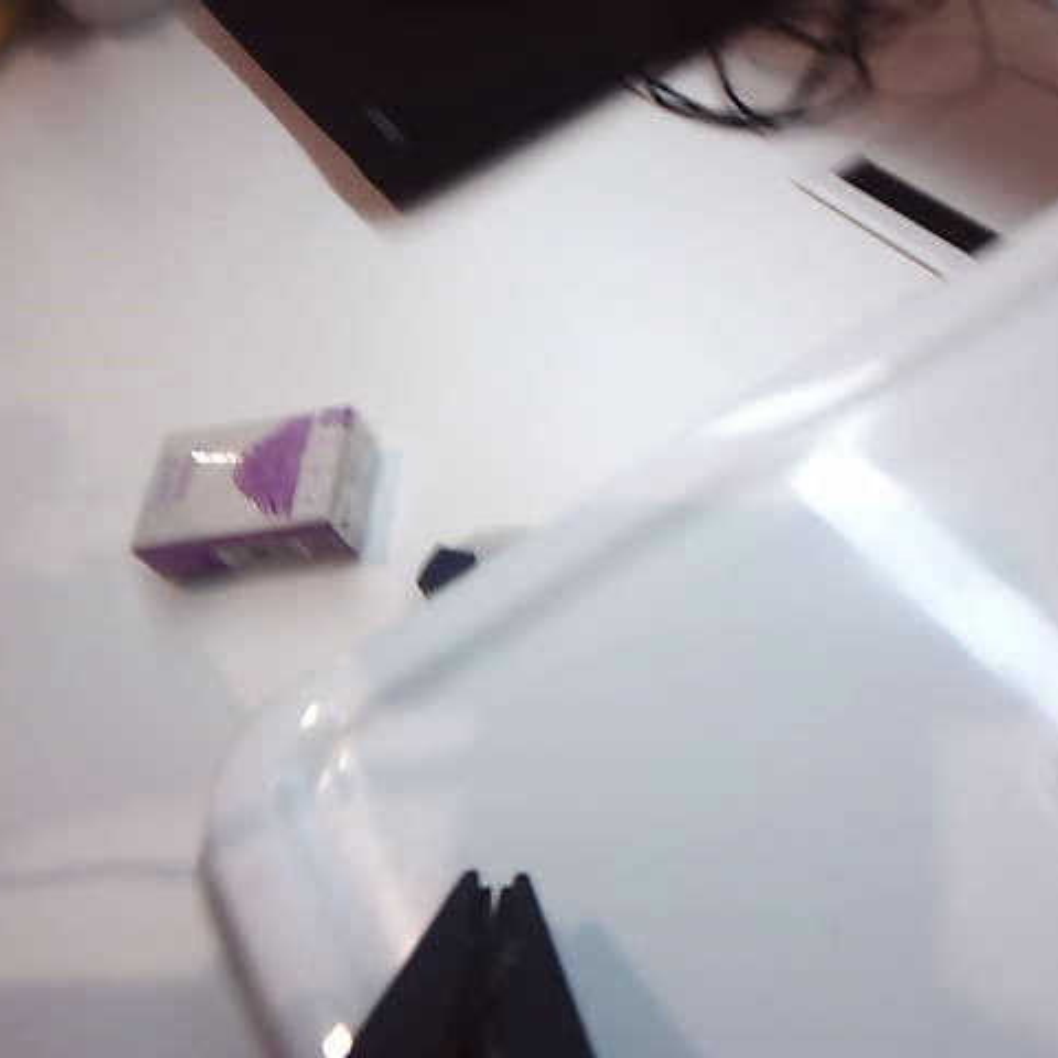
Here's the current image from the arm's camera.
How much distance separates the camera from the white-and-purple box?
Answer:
Looks like 35.6 cm.
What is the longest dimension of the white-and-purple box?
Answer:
Approximately 8.2 cm.
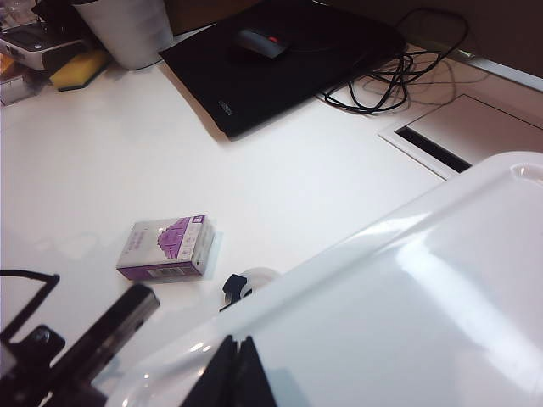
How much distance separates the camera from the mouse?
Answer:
Looks like 57.6 cm.
